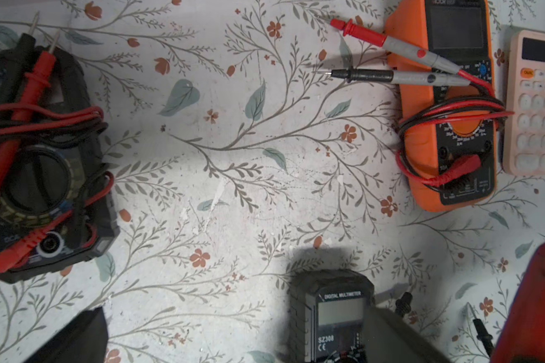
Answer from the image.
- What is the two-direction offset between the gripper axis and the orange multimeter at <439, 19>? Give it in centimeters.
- 16.8 centimeters right, 8.6 centimeters up
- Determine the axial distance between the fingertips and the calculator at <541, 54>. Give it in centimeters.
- 24.7 centimeters
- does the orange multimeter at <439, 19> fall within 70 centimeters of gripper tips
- yes
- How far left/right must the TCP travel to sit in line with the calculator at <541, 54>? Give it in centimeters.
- 32.6 centimeters right
